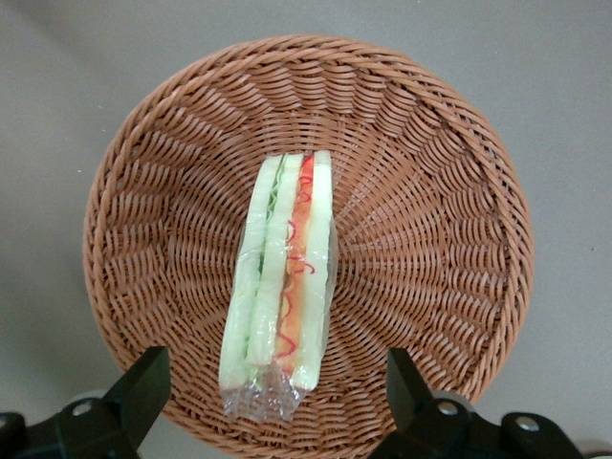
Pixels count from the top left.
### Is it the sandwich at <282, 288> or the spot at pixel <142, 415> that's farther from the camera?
The sandwich at <282, 288>.

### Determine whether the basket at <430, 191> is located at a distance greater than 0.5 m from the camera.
No.

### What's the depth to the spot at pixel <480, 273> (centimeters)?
~25.3 cm.

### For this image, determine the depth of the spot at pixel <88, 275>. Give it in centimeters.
~25.1 cm.

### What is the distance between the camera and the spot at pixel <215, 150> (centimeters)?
~27.3 cm.

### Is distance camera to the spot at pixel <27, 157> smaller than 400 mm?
Yes.

